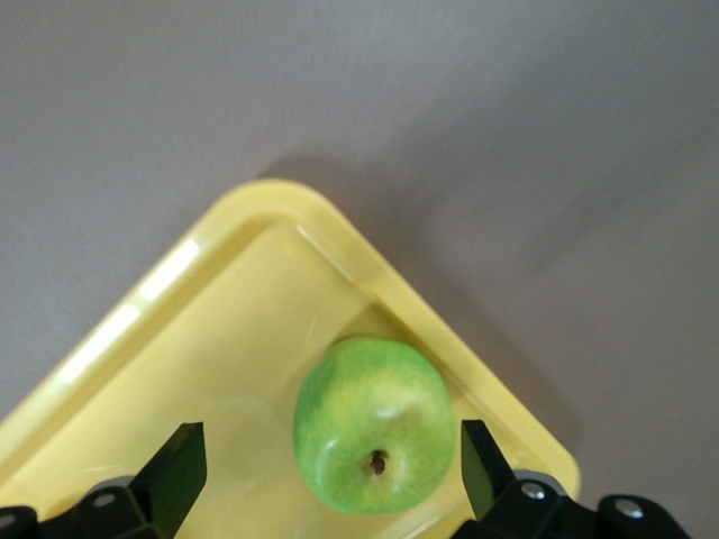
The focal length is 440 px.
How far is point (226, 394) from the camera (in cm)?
24.8
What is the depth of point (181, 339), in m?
0.24
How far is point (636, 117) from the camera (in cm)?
21.4
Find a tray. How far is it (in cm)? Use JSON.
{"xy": [225, 337], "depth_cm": 23.7}
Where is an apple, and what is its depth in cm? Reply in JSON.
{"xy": [375, 439], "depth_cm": 17.3}
